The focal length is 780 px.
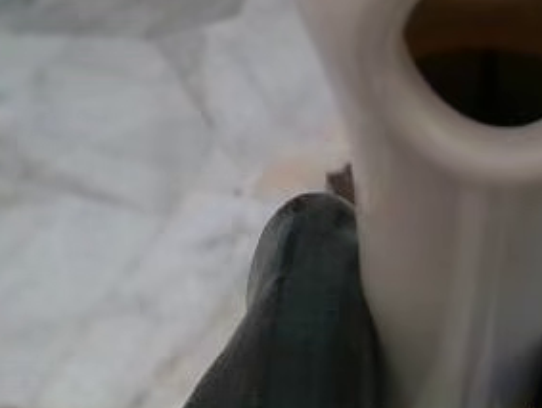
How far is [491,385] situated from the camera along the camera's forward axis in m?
0.078

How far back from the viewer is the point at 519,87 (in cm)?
6.6

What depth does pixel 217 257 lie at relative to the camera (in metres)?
1.102

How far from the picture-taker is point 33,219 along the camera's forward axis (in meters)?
1.186

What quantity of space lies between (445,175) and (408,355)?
26 mm

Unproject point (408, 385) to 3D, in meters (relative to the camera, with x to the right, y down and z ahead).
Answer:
(0.015, 0.019, 0.082)

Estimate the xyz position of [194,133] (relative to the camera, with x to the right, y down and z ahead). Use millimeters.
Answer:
(-120, -116, 1311)

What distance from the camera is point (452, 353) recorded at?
0.074 m

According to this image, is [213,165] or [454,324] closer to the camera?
[454,324]

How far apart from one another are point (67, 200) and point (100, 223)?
78mm

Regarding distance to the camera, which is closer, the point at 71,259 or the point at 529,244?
the point at 529,244

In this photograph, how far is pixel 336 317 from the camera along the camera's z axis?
72 millimetres

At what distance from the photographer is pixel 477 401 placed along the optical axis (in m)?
0.080

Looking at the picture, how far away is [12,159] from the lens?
1292mm

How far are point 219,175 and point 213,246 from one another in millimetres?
152

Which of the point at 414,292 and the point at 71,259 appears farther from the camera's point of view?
the point at 71,259

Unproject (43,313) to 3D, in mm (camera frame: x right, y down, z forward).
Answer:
(-286, 139, 1056)

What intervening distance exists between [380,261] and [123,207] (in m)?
1.140

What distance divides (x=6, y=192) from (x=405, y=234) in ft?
4.051

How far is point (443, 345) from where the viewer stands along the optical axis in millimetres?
74
